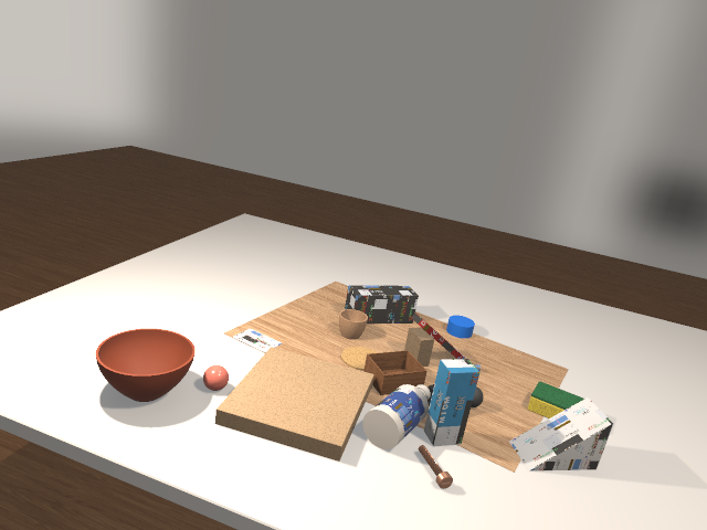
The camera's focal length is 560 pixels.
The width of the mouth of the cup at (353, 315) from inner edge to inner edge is 5.6 centimeters.
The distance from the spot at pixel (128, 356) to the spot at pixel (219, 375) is 15.8 centimeters.
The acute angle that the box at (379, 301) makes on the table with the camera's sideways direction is 18°.
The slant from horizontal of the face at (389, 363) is 89°.
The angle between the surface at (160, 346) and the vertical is 24°.
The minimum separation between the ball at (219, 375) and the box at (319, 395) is 2.4 centimeters.
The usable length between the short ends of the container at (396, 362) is 8.6 centimeters.
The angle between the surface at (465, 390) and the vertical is 0°.
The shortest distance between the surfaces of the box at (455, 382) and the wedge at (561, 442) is 9.0 centimeters.
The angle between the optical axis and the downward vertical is 70°.
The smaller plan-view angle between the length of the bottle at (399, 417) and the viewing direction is 31°.
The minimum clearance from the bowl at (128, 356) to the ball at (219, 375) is 3.1 centimeters.
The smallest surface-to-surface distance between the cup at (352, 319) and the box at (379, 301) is 2.1 centimeters.
